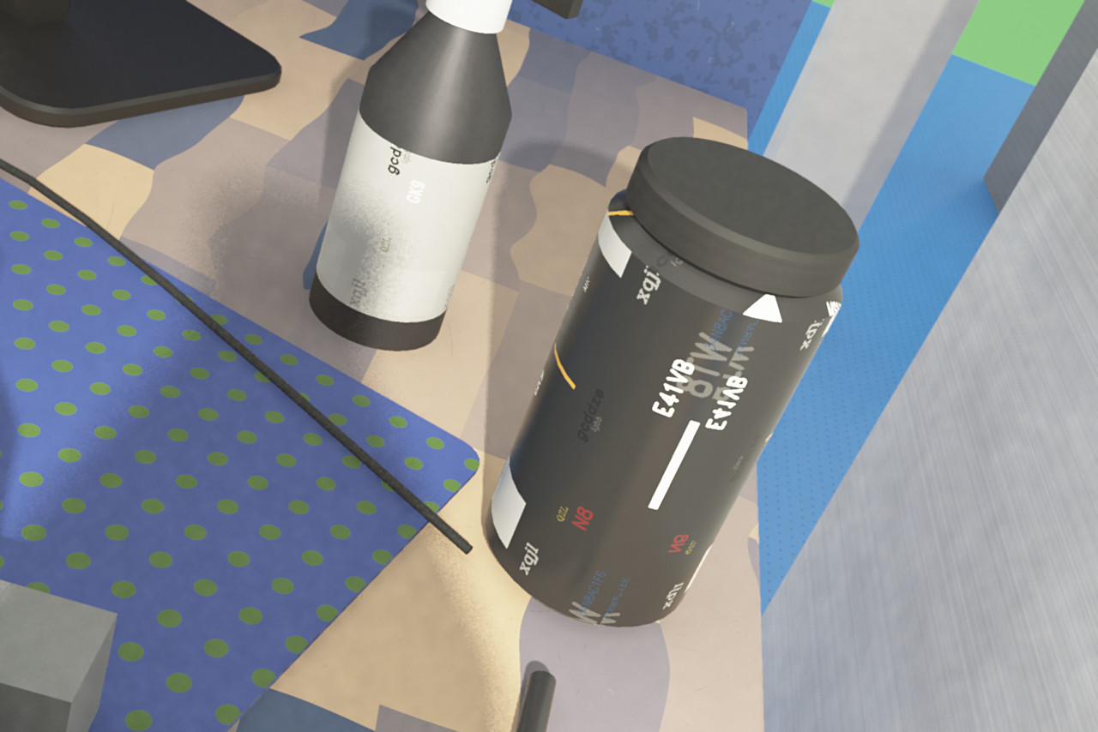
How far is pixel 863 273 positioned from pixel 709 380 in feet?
7.83

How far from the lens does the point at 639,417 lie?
374mm

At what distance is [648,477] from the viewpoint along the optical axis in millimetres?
384

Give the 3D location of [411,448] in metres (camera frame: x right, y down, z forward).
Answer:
(-0.051, 0.031, 0.467)

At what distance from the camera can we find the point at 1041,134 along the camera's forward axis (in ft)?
10.39

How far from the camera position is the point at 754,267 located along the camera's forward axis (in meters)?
0.35

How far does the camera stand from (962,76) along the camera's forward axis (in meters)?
4.34

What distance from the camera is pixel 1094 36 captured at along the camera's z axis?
10.021 ft

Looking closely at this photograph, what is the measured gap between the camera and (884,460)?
3.345 feet

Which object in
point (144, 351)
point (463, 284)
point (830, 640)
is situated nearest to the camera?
point (144, 351)

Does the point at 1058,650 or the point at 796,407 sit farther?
the point at 796,407

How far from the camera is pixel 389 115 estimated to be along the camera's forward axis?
466mm

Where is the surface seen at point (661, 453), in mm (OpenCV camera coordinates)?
(34, 26, 379)

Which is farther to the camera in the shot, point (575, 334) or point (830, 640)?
point (830, 640)

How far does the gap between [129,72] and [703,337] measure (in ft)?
1.29

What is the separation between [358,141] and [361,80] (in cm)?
27.0

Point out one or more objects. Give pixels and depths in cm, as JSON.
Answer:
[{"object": "bottle", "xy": [414, 178], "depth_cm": 47.5}]

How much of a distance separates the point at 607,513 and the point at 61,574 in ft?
0.54
